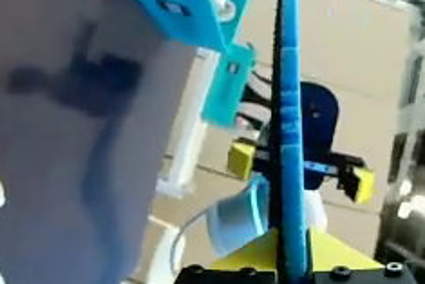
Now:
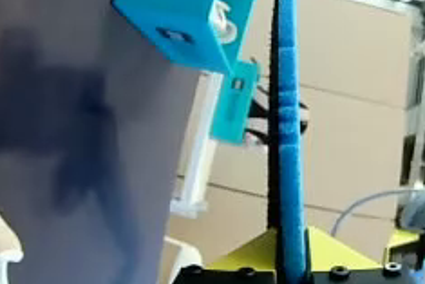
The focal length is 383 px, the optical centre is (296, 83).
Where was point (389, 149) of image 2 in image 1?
[380, 145]
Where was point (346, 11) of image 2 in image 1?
[346, 5]
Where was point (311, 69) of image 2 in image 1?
[309, 61]
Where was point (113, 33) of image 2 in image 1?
[112, 0]
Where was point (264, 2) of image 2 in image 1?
out of view
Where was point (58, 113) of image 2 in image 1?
[53, 77]
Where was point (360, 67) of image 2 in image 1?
[356, 61]
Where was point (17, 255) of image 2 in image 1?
out of view
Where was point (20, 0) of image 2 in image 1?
out of view
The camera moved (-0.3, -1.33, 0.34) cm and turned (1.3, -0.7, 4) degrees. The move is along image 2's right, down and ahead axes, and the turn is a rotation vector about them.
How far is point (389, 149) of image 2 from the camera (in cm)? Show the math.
Match in image 1: (380, 145)
Lens distortion: small
With the camera's turn undone = (380, 145) rotated by (-1.3, 0.7, -4) degrees = (390, 148)
Shift in x = 390 - 389 = 1 px, too small to triangulate
Estimated depth ≈ 247.8 cm
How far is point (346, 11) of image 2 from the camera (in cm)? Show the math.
Match in image 1: (346, 5)
Lens distortion: small
With the camera's turn undone = (346, 5) rotated by (-1.3, 0.7, -4) degrees = (345, 10)
Shift in x = 345 - 346 = -1 px, too small to triangulate
Estimated depth ≈ 282.9 cm
